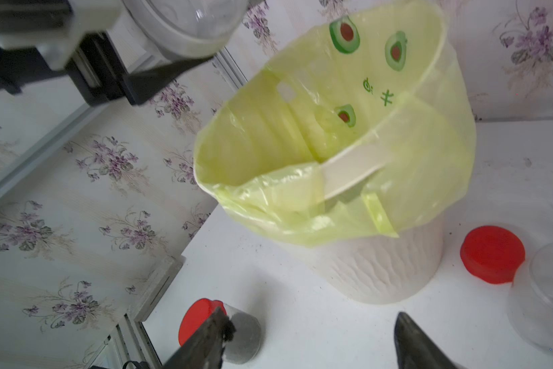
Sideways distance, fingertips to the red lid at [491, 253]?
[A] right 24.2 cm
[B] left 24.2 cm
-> [A] right 24.2 cm
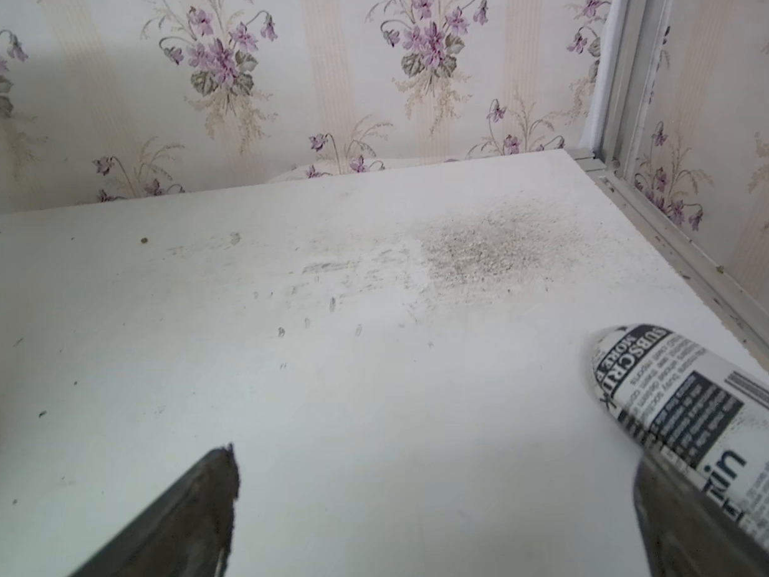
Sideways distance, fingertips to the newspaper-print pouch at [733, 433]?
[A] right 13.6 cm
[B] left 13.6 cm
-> [A] right 13.6 cm
